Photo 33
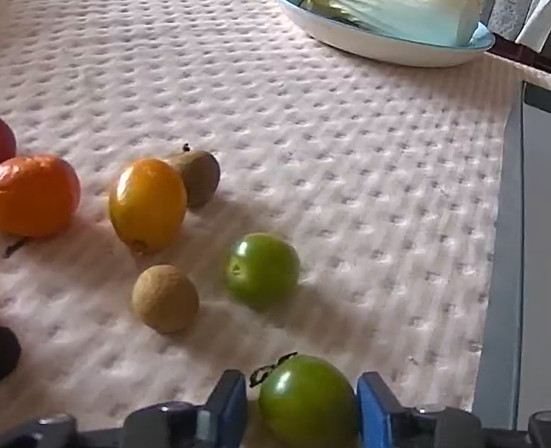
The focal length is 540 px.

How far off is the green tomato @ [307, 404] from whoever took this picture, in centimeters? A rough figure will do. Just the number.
14
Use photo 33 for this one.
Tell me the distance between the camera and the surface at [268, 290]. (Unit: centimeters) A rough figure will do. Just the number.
19
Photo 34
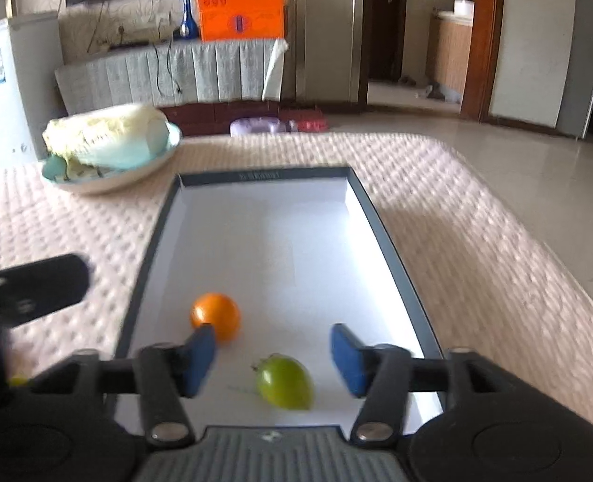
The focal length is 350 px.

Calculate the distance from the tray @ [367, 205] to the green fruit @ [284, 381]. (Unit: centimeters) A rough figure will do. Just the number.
17
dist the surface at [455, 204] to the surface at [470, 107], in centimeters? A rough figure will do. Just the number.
248
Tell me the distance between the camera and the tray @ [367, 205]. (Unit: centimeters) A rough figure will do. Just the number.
29
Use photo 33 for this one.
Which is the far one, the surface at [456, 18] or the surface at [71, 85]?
surface at [456, 18]
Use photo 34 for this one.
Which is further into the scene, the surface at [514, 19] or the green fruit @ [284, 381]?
surface at [514, 19]
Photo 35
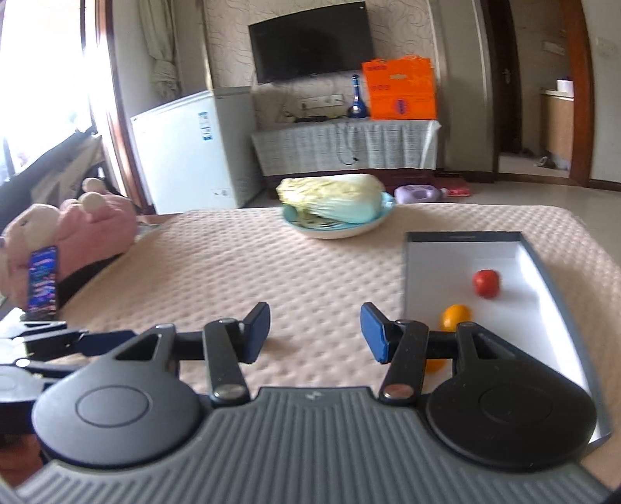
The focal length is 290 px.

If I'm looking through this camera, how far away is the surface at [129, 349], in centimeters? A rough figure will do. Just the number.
7
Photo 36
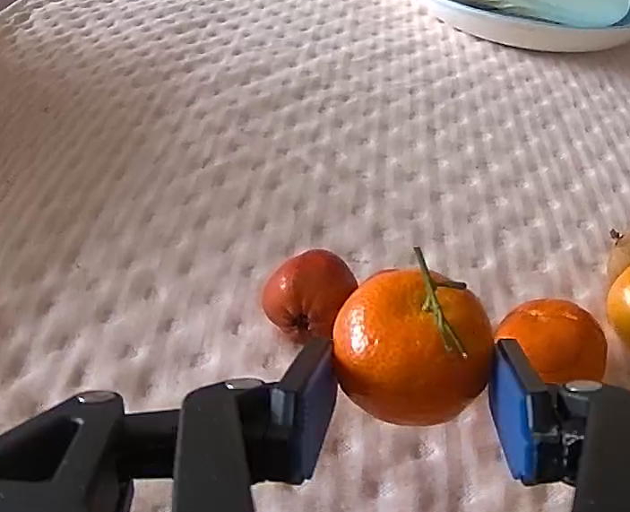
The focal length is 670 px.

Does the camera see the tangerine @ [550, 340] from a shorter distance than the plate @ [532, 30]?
Yes.
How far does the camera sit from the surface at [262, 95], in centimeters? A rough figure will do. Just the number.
38
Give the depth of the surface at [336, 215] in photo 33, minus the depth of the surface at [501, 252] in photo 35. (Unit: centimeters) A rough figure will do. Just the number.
-8
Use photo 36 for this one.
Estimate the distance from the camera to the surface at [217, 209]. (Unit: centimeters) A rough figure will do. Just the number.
29
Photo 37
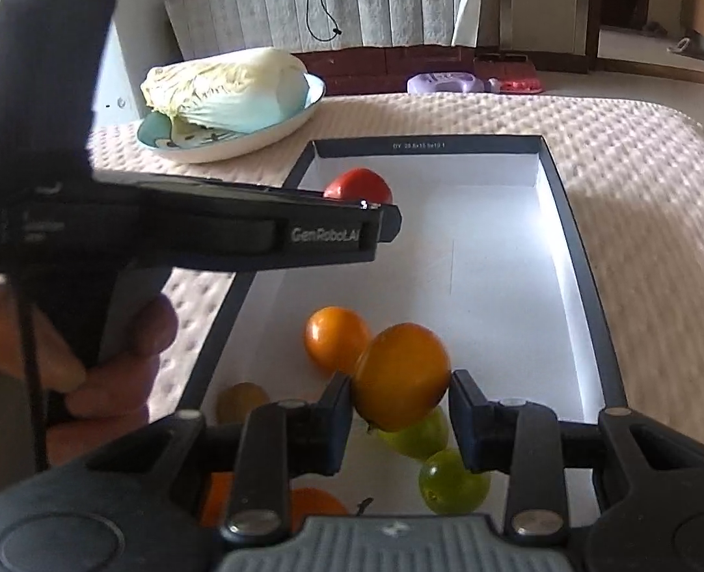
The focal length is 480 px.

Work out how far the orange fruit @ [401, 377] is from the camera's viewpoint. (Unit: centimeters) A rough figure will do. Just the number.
13
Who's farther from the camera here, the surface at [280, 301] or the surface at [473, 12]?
surface at [473, 12]
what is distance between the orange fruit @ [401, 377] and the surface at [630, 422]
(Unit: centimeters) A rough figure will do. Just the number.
7
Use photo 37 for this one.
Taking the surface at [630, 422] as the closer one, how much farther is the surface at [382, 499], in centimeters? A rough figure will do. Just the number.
11
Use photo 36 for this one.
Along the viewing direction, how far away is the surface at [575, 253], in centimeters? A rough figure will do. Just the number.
27
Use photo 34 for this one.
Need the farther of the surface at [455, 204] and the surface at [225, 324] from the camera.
surface at [455, 204]
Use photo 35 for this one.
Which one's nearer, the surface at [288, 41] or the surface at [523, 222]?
surface at [523, 222]
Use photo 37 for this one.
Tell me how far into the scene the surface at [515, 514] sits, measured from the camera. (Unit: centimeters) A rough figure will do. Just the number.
6
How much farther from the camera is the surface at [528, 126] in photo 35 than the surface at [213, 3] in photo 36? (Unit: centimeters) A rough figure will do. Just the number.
203
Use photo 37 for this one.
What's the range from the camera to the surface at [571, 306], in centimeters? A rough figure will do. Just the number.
23
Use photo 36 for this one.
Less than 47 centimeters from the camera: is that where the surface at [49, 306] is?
Yes.
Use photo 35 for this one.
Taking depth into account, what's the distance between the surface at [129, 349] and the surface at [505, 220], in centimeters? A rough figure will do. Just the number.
55
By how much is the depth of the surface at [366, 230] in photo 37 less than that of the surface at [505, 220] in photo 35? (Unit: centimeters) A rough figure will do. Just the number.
27
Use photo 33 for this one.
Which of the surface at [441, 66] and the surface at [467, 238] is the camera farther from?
surface at [441, 66]
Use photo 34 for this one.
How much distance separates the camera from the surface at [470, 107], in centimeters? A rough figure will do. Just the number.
232
